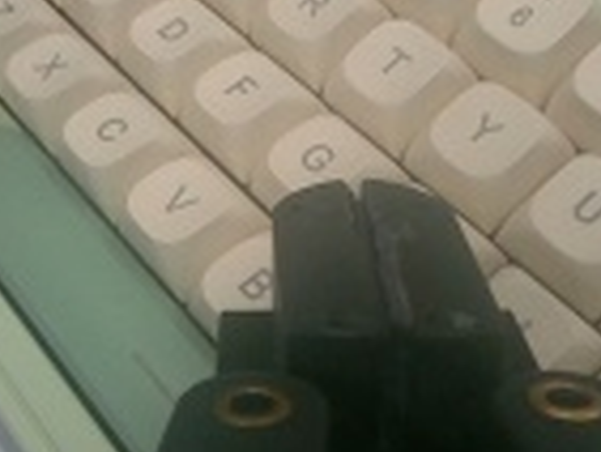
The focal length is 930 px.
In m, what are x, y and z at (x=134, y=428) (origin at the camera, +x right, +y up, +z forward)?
(-0.021, -0.026, 0.117)

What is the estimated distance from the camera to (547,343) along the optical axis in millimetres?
113

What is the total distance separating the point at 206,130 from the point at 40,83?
1.20 inches

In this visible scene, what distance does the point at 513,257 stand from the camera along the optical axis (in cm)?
12.4

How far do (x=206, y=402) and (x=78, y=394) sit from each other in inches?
2.36

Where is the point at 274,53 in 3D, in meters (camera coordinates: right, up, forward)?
(-0.004, 0.028, 0.151)

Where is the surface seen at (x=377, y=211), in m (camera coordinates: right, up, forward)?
(0.008, 0.002, 0.101)

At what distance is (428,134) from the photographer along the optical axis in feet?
0.430

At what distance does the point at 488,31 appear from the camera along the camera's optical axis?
0.136 m

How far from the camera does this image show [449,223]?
0.323ft

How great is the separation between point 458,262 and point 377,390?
18 mm

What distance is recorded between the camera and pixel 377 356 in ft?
0.259

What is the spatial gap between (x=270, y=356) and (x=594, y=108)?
0.062 meters

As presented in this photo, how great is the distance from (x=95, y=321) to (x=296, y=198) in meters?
0.039

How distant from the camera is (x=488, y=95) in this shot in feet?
0.434

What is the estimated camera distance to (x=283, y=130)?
0.452ft

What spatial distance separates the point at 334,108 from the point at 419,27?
0.062 feet

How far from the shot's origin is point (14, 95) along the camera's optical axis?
0.153m
